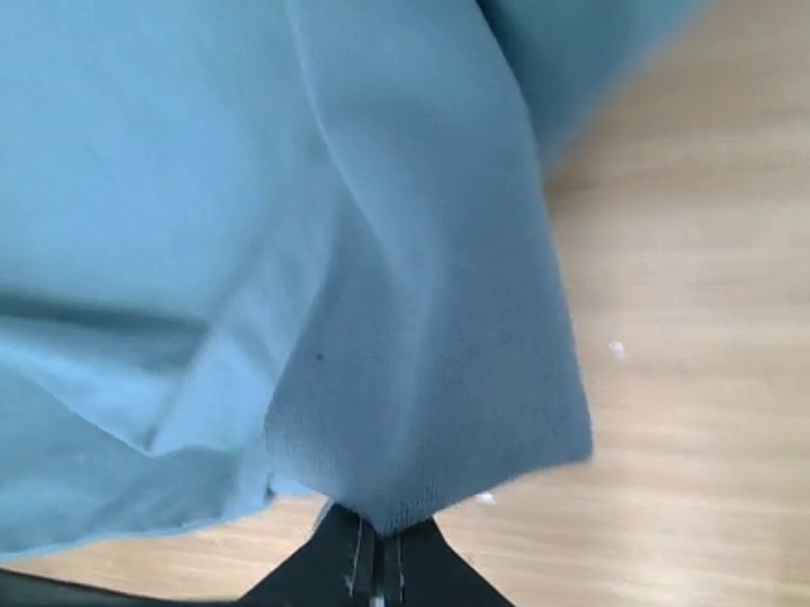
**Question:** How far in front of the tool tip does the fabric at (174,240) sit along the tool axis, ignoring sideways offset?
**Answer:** About 12.6 cm, forward only.

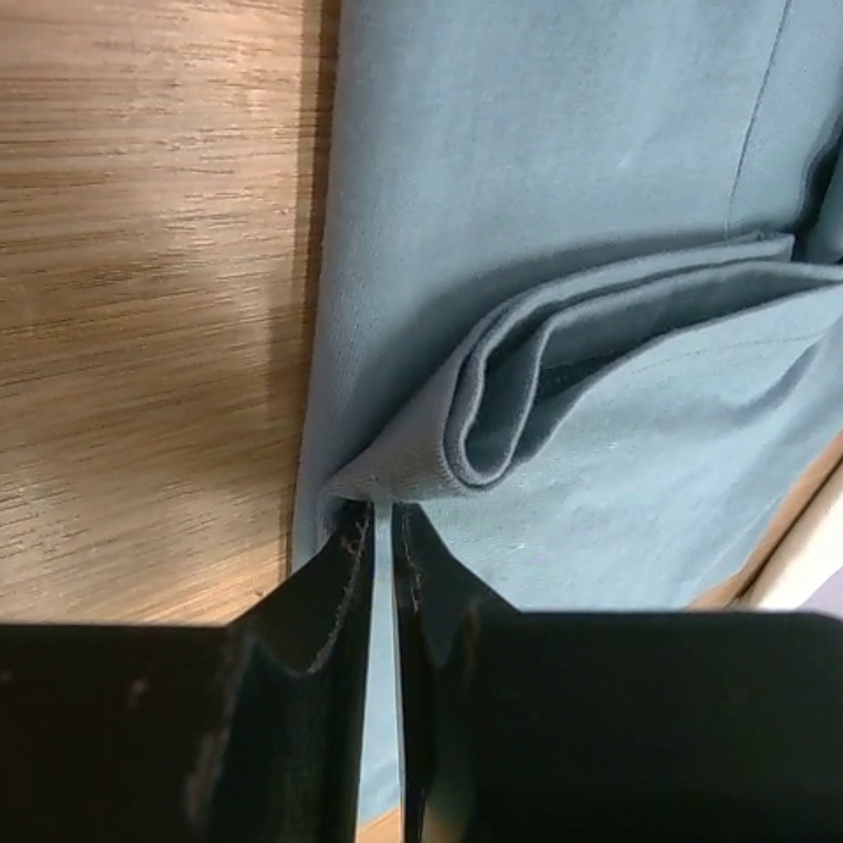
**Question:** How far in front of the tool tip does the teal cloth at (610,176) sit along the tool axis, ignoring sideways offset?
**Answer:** About 4.0 cm, forward only.

